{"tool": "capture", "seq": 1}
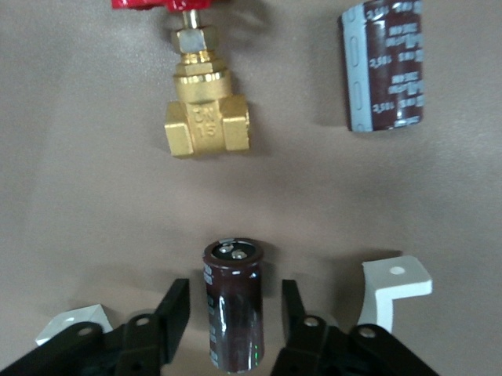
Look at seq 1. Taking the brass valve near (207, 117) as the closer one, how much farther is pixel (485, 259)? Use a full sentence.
Behind the brass valve near (207, 117), at a greater camera distance, sits pixel (485, 259), by 3.6 centimetres.
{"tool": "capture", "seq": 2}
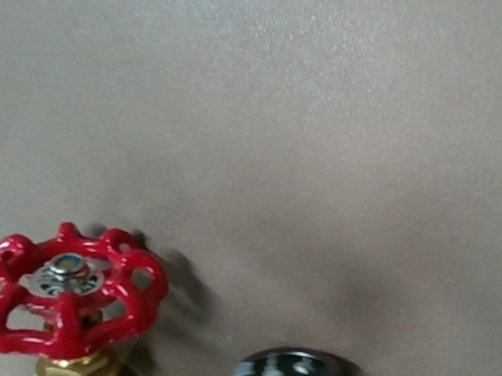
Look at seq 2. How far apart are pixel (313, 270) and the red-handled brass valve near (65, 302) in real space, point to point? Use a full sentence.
distance from pixel (313, 270) to the red-handled brass valve near (65, 302) is roughly 6.8 centimetres
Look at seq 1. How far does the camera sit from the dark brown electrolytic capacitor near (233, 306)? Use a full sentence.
The photo places the dark brown electrolytic capacitor near (233, 306) at a depth of 13.9 centimetres.
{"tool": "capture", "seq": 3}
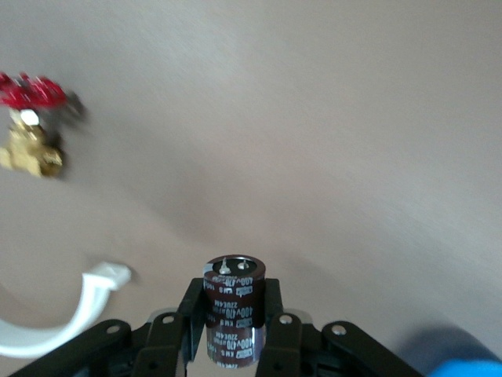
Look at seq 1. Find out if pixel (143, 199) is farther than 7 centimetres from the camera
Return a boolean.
true
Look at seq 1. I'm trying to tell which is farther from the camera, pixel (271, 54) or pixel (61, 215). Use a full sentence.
Of pixel (271, 54) and pixel (61, 215), the camera is farther from pixel (61, 215).
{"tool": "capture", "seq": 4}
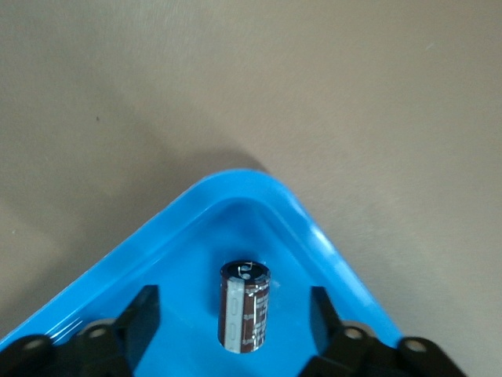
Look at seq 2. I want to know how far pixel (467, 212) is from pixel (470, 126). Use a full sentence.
Pixel (467, 212) and pixel (470, 126) sit about 2.3 centimetres from each other.
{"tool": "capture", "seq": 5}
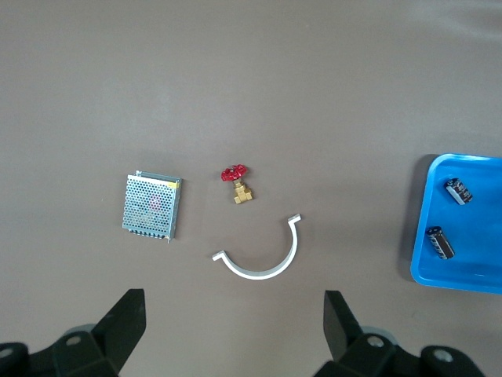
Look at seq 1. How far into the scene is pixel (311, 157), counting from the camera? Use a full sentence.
Seen from the camera, pixel (311, 157) lies at a depth of 14.8 centimetres.
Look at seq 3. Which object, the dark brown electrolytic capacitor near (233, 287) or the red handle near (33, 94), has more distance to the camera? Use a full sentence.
Ranking the dark brown electrolytic capacitor near (233, 287) and the red handle near (33, 94) by depth, the farther comes out as the red handle.
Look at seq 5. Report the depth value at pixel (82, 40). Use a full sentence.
The depth of pixel (82, 40) is 60.4 centimetres.
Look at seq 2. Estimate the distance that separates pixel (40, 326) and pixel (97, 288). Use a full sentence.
The direct distance between pixel (40, 326) and pixel (97, 288) works out to 6.1 centimetres.
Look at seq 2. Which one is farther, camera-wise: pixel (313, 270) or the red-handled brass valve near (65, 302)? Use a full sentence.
Seen from the camera, of pixel (313, 270) and the red-handled brass valve near (65, 302) the further one is pixel (313, 270).
